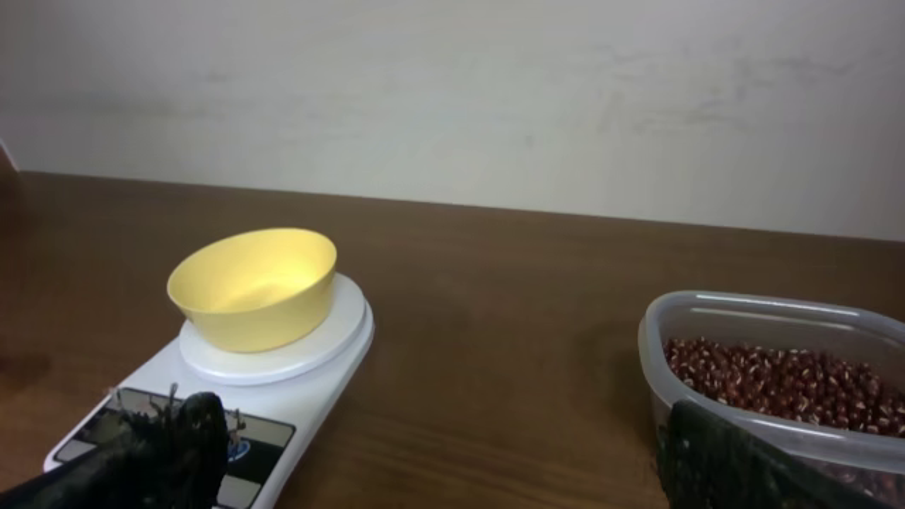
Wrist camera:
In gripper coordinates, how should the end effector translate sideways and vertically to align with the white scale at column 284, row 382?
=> left: 0.115 m / down: 0.143 m
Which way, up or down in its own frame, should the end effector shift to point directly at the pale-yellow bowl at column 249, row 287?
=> down
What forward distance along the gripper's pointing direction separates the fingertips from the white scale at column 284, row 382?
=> approximately 0.180 m
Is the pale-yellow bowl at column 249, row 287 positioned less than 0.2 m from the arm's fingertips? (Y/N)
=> N
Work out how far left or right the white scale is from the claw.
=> left: 0.115 m
